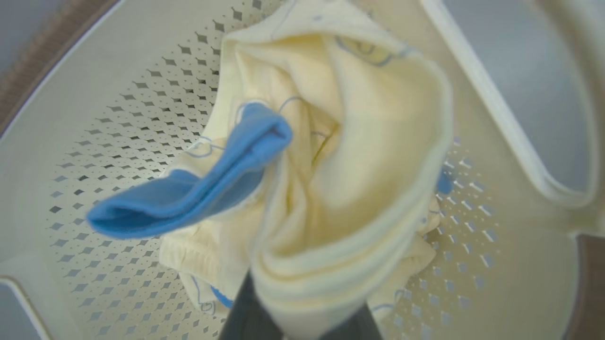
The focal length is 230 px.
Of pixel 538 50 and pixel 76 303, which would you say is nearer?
pixel 76 303

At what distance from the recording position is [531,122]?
19.4cm

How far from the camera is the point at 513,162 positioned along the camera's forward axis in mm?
74

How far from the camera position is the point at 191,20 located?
0.415 ft

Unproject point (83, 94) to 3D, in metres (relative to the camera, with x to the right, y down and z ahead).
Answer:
(-0.136, -0.043, 0.141)

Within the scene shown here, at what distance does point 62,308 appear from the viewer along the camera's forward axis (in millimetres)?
148

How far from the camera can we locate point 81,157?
171mm

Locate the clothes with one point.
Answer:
[359,156]

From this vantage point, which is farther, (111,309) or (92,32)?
(111,309)

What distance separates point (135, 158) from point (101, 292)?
0.354 feet

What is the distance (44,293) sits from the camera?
0.473ft

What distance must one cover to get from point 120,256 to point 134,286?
0.028 m

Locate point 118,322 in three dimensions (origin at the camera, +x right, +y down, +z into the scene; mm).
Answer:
(-137, 120, 168)

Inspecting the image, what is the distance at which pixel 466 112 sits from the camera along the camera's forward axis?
8.4 centimetres

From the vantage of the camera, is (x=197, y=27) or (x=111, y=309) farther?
(x=111, y=309)

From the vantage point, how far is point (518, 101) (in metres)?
0.195
